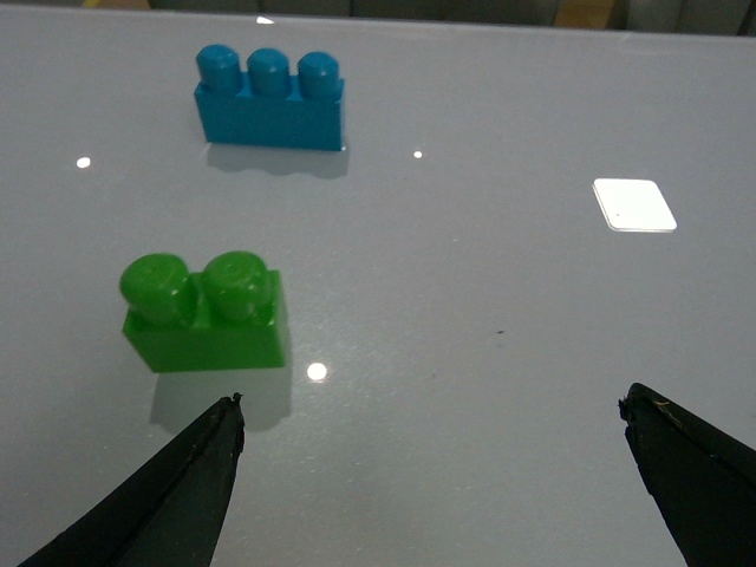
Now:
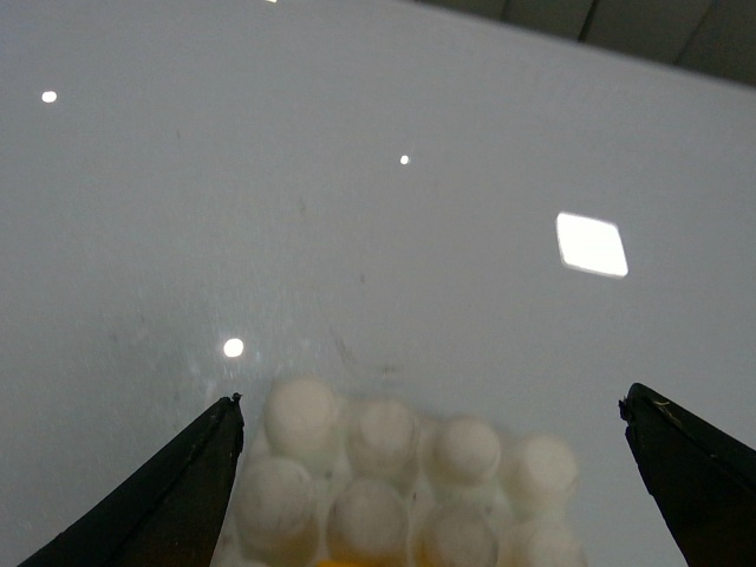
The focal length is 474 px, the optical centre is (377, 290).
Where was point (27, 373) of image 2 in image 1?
hidden
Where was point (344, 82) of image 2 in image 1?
[666, 126]
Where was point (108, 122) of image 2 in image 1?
[543, 215]
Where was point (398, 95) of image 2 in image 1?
[717, 129]
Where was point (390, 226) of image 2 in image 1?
out of view
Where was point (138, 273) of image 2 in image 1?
[707, 360]
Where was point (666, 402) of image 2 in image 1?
on the gripper
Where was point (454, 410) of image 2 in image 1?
out of view
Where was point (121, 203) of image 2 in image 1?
[630, 295]
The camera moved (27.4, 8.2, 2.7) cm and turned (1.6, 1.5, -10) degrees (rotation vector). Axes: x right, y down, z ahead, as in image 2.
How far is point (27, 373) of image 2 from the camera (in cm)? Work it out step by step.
In image 1: hidden, so can't triangulate
Depth ≈ 18.7 cm
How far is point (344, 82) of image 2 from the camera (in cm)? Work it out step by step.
In image 1: (666, 126)
Lens distortion: small
Corrected for the turn = (666, 126) rotated by (-1.6, -1.5, 10) degrees = (669, 193)
Shift in x = 669 - 344 = 325 px
Pixels from centre = 669 - 377 = 292 px
Depth = (focal length * move right - pixels from centre * move ahead) / shift = (474 * 27.4 - 292 * 2.7) / 325 = (12987.6 - 788.4) / 325 = 12199.2 / 325 = 37.5 cm
